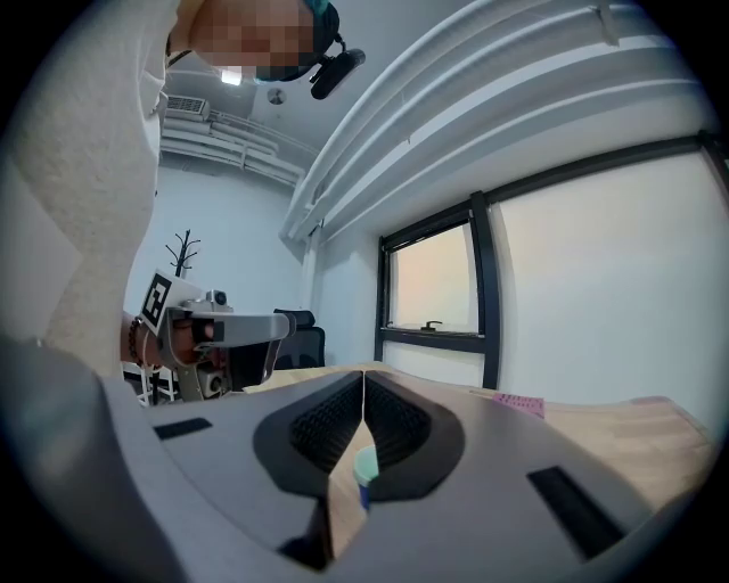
the spot at (366, 343) camera range: 1.4 m
true distance the spot at (302, 360) to the spot at (366, 343): 0.5 m
estimated depth of the spot at (392, 342): 1.4 m
